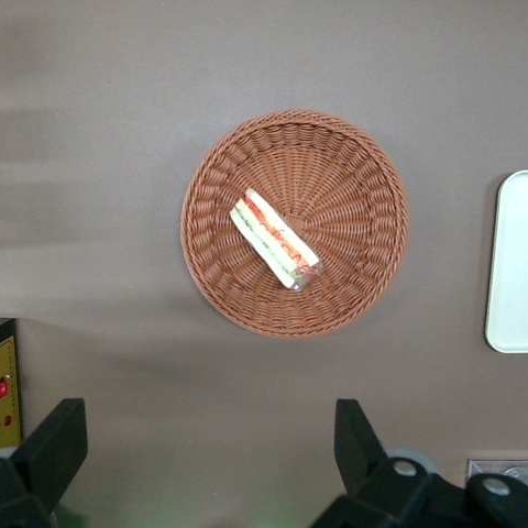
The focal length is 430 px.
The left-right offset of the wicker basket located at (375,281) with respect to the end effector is 18.8 centimeters right.
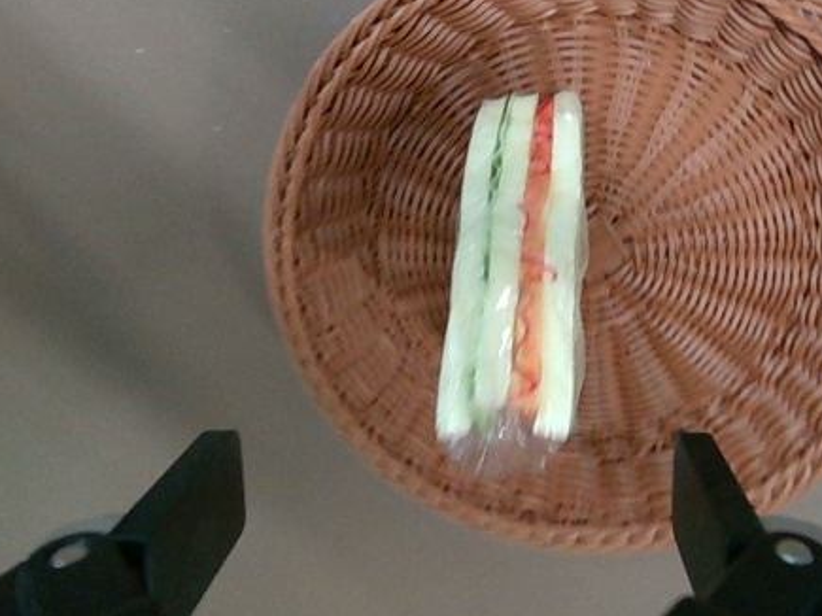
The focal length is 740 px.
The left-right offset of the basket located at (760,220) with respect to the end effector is 12.8 centimeters right.
